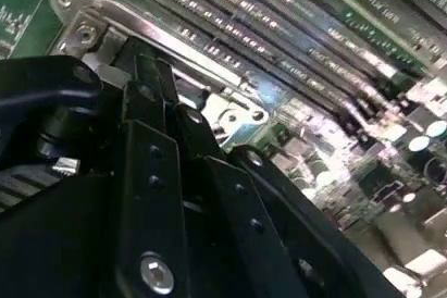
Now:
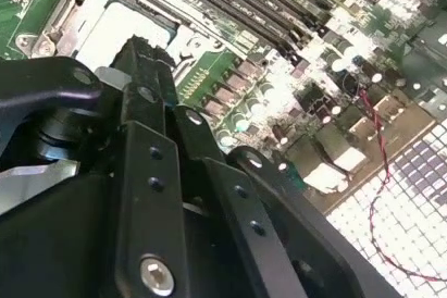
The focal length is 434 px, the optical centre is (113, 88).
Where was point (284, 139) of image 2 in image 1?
hidden
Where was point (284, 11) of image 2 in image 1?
[350, 74]
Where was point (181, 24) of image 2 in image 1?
[211, 92]
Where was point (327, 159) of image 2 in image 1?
[395, 258]
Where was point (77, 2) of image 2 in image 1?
hidden
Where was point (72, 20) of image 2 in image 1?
hidden
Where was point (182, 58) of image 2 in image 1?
hidden
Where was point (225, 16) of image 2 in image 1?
[270, 81]
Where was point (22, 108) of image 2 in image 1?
on the gripper
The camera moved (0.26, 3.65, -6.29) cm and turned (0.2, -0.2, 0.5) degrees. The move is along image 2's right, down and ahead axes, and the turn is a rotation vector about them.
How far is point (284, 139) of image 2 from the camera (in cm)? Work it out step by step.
In image 1: hidden, so can't triangulate
Depth by eye ≈ 26.9 cm
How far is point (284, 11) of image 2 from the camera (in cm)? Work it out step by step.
In image 1: (350, 74)
Lens distortion: small
With the camera's turn undone = (350, 74) rotated by (-0.2, 0.2, -0.5) degrees = (352, 73)
Parallax in x = 352 - 284 = 68 px
Pixels from centre = 352 - 113 = 239 px
Depth = (focal length · move right - pixels from centre · move ahead) / parallax = (434 · 0.26 - 239 · (-6.29)) / 68 = (112.84 - (-1503.31)) / 68 = 1616.15 / 68 = 23.8 cm
